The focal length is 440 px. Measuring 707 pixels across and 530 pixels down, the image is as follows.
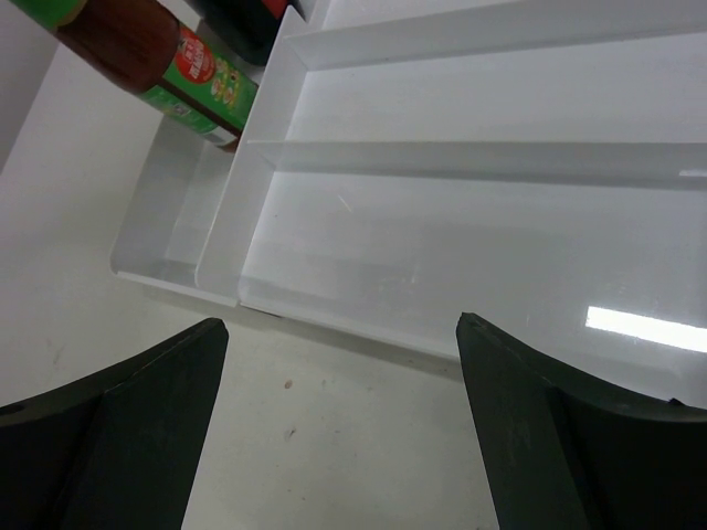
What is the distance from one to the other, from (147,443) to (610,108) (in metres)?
0.238

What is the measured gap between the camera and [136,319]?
1.109ft

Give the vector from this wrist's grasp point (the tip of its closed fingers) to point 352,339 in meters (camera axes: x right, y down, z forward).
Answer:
(0.004, 0.020, 0.094)

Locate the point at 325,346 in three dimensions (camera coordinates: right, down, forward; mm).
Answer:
(-17, 44, 251)

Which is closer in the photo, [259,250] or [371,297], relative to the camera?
[371,297]

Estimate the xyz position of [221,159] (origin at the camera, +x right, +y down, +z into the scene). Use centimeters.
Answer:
(-10.6, -8.6, 34.2)

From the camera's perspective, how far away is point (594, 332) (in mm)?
187

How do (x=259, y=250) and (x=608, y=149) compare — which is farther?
(x=259, y=250)

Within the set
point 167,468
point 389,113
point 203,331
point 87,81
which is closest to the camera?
point 167,468

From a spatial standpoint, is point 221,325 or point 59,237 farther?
point 59,237

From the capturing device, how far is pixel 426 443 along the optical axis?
20.9 cm

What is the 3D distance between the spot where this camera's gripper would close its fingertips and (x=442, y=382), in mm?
88

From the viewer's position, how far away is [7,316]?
43.8cm

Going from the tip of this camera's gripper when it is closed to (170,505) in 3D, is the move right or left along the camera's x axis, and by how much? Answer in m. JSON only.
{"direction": "left", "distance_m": 0.040}

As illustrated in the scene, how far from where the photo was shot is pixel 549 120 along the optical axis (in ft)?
0.736

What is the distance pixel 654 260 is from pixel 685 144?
4.8 cm

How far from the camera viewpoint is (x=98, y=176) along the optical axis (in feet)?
1.410

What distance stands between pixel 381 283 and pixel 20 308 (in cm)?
39.8

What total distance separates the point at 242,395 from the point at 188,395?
0.161 meters

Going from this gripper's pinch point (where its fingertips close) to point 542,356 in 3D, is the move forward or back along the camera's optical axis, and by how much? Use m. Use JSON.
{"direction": "back", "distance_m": 0.047}

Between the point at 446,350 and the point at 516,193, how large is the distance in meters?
0.087

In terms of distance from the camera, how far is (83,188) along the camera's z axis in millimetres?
438

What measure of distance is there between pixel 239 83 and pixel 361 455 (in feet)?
0.821

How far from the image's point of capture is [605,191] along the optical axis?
0.201 metres

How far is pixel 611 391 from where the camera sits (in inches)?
3.15

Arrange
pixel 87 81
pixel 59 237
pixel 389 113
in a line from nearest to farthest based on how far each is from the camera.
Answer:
pixel 389 113
pixel 59 237
pixel 87 81

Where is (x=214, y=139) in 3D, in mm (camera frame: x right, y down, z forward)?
(-101, -93, 310)
